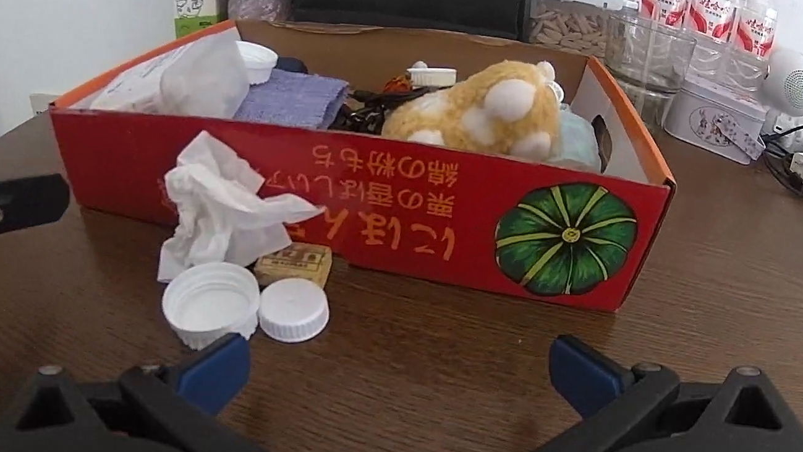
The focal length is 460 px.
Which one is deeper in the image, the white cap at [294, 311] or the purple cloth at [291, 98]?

the purple cloth

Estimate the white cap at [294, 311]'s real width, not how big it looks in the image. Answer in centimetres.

3 centimetres

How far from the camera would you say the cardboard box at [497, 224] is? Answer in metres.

0.19 metres

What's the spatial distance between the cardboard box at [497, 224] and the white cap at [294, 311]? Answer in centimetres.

9 centimetres

